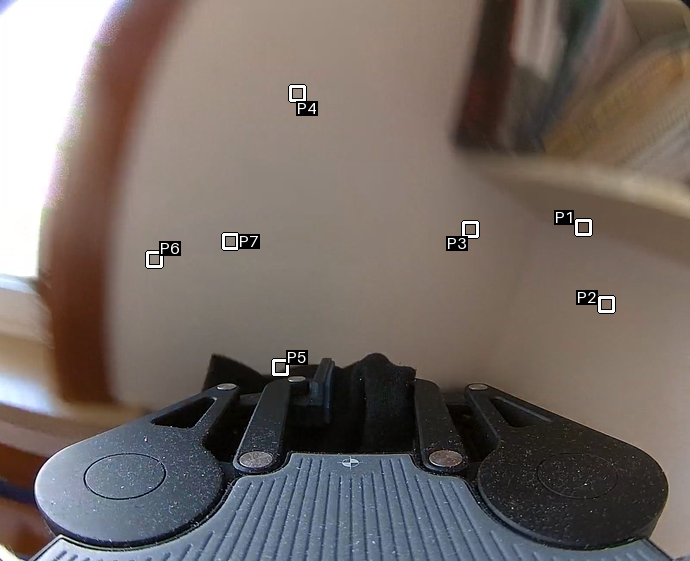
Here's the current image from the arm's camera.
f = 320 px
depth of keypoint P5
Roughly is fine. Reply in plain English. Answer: Judging by eye, keypoint P5 is 26 centimeters from the camera.
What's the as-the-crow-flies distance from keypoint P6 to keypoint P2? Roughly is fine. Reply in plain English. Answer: Taking depth into account, keypoint P6 and keypoint P2 are 52 centimeters apart.
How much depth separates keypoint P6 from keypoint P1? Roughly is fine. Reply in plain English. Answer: From the camera, keypoint P1 is more distant than keypoint P6 by 20 centimeters.
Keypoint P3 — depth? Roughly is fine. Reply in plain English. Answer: The range from the camera to keypoint P3 is 34 centimeters.
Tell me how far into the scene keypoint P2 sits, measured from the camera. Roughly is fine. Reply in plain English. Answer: Judging by eye, keypoint P2 is 35 centimeters from the camera.
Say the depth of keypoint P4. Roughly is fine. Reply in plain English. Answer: The distance from the camera to keypoint P4 is 21 centimeters.
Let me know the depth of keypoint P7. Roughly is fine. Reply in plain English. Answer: Keypoint P7 has a depth from the camera of 22 centimeters.
